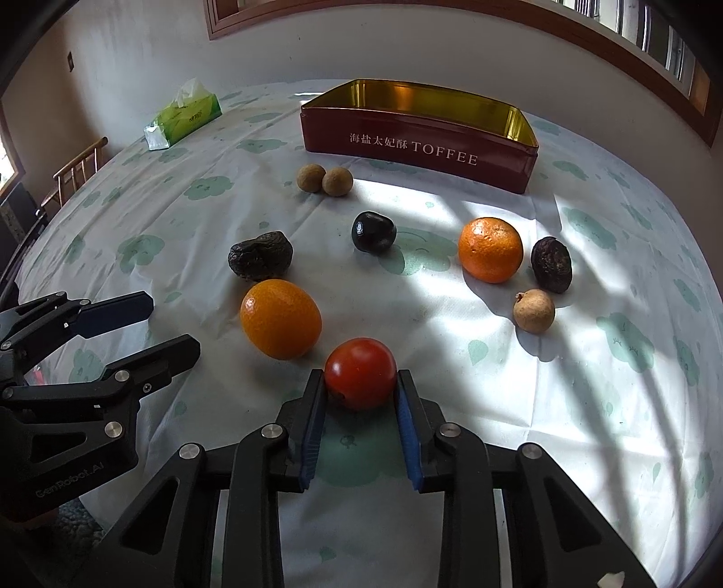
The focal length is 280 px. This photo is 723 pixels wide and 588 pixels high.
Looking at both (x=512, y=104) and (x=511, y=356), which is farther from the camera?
(x=512, y=104)

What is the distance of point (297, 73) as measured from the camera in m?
0.587

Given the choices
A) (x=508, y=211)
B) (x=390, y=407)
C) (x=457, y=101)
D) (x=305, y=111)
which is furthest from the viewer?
(x=457, y=101)

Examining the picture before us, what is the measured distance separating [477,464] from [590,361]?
129mm

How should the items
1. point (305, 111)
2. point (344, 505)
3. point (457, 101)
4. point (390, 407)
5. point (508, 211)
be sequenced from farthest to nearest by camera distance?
point (457, 101) > point (305, 111) > point (508, 211) > point (390, 407) > point (344, 505)

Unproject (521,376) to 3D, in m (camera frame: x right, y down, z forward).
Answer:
(0.085, 0.036, 0.126)

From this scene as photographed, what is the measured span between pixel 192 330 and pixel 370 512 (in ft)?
0.446

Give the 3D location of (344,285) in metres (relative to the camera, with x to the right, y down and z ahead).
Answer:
(-0.009, -0.013, 0.161)

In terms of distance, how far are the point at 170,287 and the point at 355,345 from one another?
5.75 inches

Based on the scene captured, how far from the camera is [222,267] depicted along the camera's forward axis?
17.2cm

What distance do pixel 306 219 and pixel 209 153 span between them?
234 millimetres

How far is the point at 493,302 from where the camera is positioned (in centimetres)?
15.1

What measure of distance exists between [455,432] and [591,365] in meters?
0.124

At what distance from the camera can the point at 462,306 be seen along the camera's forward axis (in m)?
0.151

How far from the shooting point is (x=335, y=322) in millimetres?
148

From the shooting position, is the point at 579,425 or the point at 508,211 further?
the point at 508,211

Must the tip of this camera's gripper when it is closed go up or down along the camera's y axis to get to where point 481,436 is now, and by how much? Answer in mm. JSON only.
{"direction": "down", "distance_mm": 24}

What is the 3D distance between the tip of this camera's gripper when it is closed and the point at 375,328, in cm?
3.1

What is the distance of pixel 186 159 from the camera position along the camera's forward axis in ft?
0.953

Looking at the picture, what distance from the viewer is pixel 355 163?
0.238 metres

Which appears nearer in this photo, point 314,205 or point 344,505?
point 344,505

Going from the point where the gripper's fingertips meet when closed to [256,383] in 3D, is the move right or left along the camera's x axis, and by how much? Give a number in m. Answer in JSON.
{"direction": "left", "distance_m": 0.053}

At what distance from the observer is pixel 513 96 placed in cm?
43.5

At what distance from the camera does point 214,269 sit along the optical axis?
0.172m

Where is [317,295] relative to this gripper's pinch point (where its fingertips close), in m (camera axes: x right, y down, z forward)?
(-0.026, -0.043, 0.029)

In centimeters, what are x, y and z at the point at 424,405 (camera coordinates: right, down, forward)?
(2.2, 3.4, 9.2)

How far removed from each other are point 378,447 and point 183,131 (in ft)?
1.763
